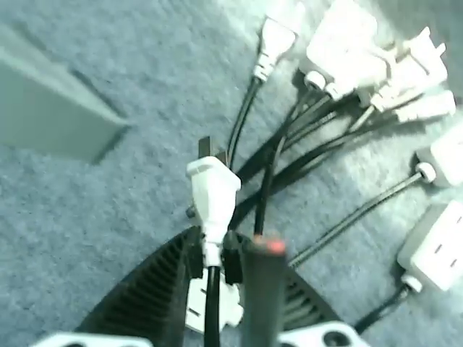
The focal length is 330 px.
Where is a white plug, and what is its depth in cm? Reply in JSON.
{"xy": [430, 256], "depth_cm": 18.9}
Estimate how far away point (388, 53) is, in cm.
18.4
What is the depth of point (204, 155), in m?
0.134
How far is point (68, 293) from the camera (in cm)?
17.5
